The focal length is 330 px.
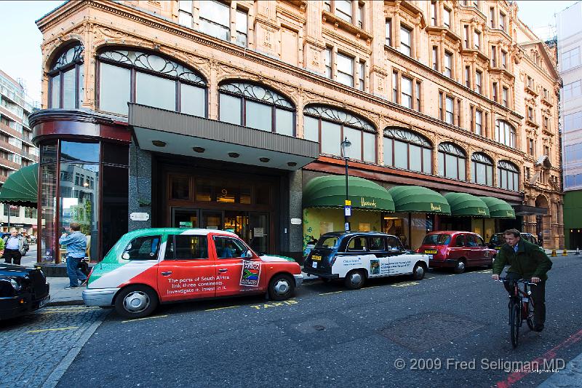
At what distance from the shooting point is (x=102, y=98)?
12.1 metres

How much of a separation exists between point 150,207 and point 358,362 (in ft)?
34.1

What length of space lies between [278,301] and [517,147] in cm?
3326

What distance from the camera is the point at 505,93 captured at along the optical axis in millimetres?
31281

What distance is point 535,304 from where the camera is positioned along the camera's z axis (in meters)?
5.43

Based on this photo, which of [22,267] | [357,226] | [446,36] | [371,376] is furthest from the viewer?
[446,36]

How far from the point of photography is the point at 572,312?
277 inches

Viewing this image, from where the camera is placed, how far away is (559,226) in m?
36.2

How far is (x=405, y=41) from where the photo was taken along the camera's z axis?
2270 cm

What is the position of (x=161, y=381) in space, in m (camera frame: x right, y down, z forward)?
(-1.57, 2.27, 3.96)

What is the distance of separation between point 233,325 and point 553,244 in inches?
1605

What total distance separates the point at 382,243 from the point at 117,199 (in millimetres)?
9617

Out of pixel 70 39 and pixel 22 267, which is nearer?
pixel 22 267

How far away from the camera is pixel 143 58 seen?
13.0 metres

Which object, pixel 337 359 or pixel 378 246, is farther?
pixel 378 246

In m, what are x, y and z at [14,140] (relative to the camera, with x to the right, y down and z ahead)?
(-44.76, -8.61, 52.81)

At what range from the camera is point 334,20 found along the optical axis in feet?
60.6

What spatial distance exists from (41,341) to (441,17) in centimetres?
2977

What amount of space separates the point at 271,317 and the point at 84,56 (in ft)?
37.3

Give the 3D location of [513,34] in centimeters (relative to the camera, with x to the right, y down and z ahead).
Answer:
(2210, -1579, 3228)

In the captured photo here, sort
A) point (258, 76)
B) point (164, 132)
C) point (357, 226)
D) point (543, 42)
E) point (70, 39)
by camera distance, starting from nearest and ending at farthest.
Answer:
point (164, 132), point (70, 39), point (258, 76), point (357, 226), point (543, 42)

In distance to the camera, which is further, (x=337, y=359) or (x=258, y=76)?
(x=258, y=76)

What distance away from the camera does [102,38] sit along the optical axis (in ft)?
39.1
